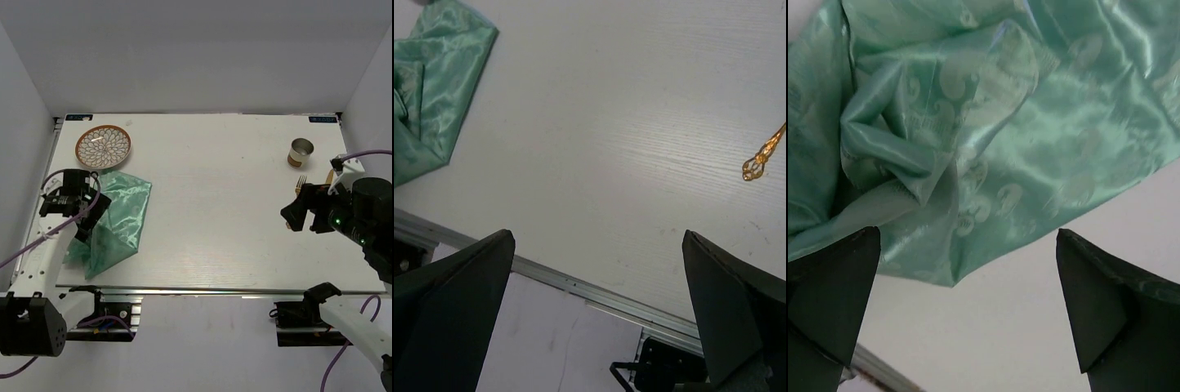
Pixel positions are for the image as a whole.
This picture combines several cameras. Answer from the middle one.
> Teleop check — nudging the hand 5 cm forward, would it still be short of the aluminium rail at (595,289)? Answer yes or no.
Yes
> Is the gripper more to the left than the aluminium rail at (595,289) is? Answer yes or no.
No
